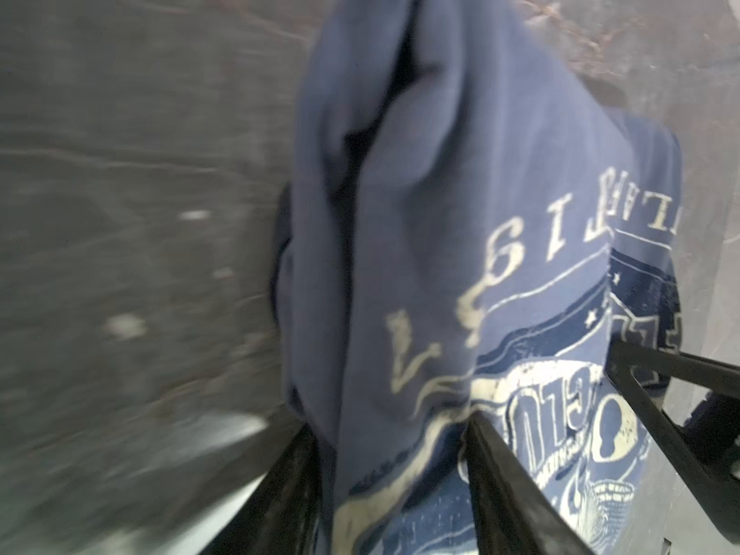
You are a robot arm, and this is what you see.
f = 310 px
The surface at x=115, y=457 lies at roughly 77 mm from the camera.
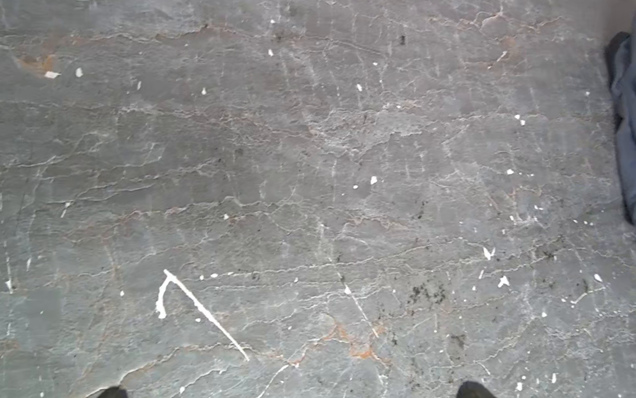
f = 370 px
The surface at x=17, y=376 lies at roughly 173 mm from the camera.
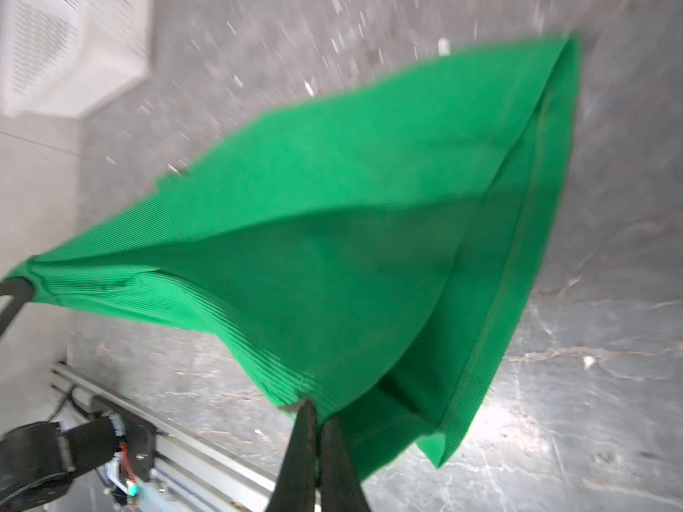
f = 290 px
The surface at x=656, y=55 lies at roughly 177 mm from the camera.
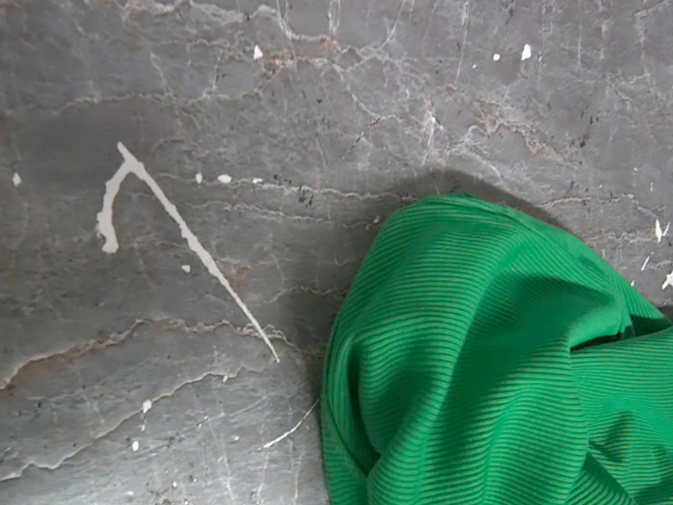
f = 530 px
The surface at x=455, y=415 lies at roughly 158 mm from the camera.
